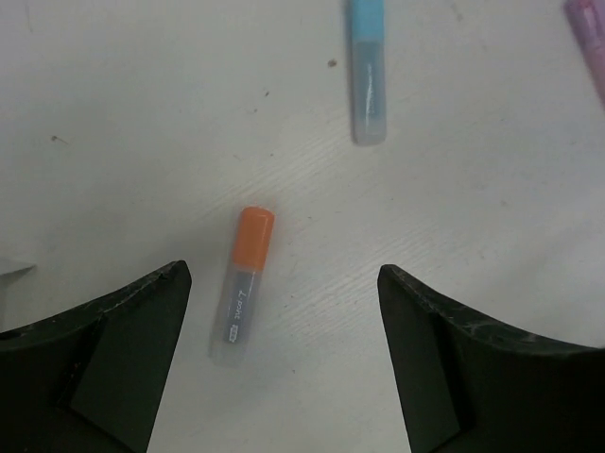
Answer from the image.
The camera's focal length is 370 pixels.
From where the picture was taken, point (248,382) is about 29 centimeters away.
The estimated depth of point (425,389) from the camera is 9 centimeters.
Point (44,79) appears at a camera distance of 26 centimeters.
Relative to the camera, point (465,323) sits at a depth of 8 centimeters.
